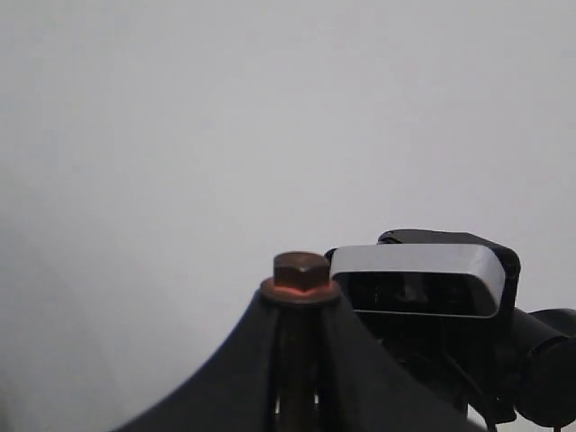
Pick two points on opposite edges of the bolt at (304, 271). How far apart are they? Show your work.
Real size ≈ 1.3 cm
Endpoints: (273, 271), (328, 271)
Size in the image = 328 - 273 = 55 px
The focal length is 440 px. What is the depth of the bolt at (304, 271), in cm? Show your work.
Depth = focal length * real size / size in the image = 440 * 1.3 / 55 = 10.4 cm
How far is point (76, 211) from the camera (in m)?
0.89
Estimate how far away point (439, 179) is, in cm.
65.7
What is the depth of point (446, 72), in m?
0.62
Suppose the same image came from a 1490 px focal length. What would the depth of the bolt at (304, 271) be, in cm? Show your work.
Depth = focal length * real size / size in the image = 1490 * 1.3 / 55 = 35.2 cm
